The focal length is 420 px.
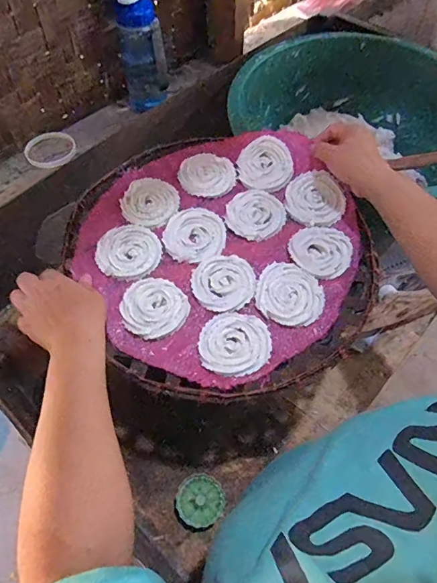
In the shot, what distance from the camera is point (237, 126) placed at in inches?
27.58

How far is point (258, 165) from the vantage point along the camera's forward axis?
0.58 metres

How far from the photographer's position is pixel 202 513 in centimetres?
54.4

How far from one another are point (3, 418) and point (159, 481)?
0.863 feet

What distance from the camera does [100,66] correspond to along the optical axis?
2.514 ft

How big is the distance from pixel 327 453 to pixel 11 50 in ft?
2.33

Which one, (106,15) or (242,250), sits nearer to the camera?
(242,250)

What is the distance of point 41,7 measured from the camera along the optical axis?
2.066 feet

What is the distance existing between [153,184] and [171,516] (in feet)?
1.45

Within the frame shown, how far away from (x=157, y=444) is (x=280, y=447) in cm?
17.6

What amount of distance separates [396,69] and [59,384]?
0.83m

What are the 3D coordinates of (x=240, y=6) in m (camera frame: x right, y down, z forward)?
(0.042, -0.538, 0.790)

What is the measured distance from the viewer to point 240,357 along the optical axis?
44.5cm

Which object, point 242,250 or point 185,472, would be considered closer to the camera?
point 242,250

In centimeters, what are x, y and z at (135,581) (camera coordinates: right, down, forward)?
(-5.2, 18.0, 26.0)

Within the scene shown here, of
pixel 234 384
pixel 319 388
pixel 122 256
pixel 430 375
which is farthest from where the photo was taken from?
pixel 430 375

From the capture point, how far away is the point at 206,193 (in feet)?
1.86

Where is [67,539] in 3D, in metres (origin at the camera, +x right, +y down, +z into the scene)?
(-0.098, 0.162, 0.272)

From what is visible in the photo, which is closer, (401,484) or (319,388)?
(401,484)

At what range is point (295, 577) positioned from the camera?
245 mm

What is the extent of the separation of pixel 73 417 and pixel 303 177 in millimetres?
411

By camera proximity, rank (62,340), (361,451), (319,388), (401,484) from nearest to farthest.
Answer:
(401,484) → (361,451) → (62,340) → (319,388)

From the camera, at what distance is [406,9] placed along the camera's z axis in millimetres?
1216
